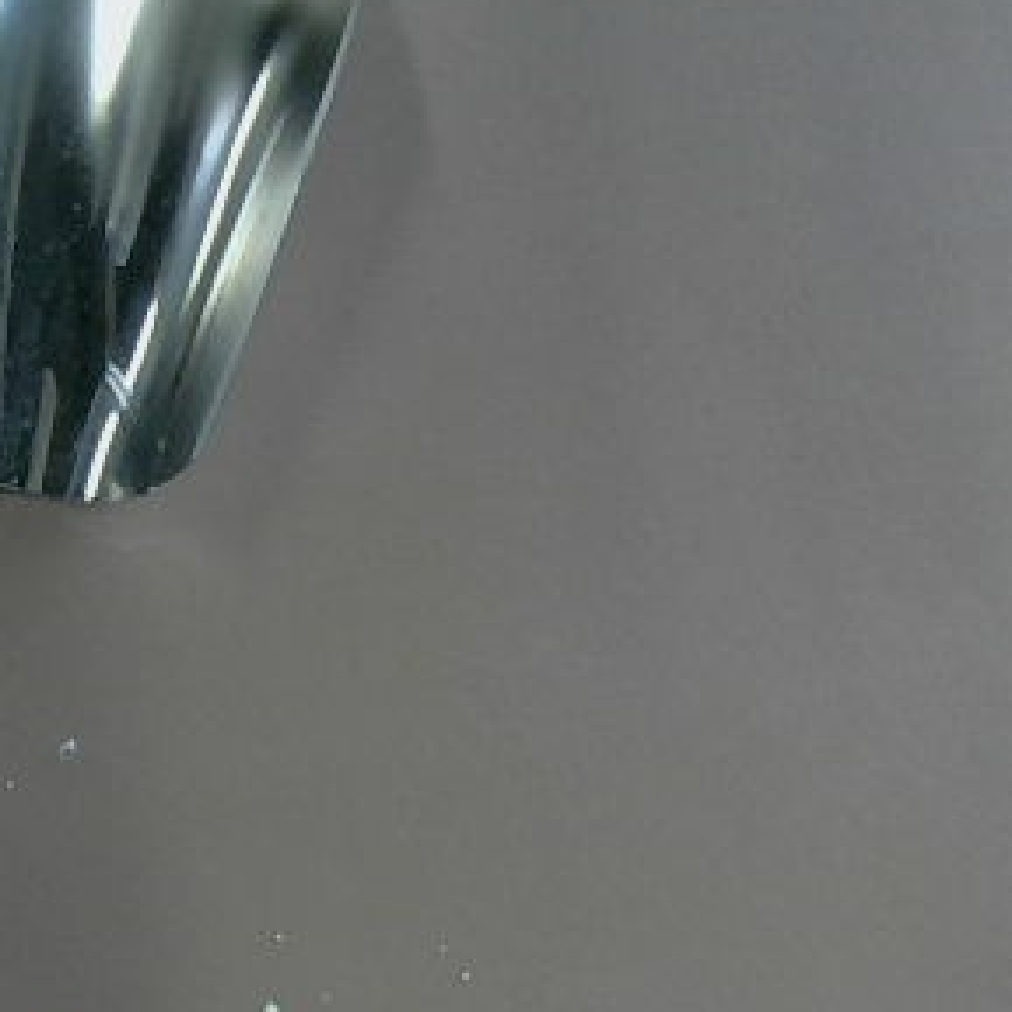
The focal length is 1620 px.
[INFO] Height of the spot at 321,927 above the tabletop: 0 millimetres
